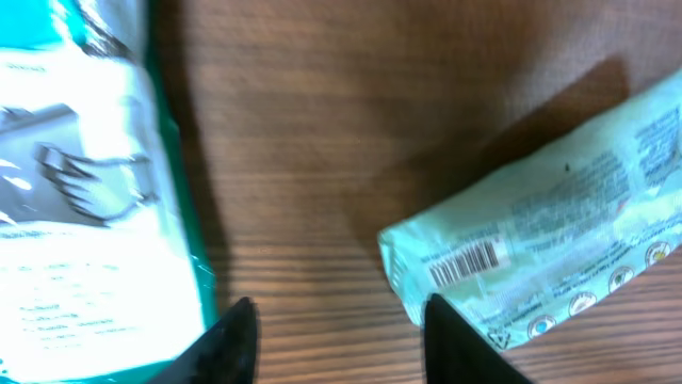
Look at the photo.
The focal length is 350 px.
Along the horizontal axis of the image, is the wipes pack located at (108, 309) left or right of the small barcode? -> Left.
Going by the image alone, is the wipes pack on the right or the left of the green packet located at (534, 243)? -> Left.
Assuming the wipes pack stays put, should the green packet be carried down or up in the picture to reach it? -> Down.
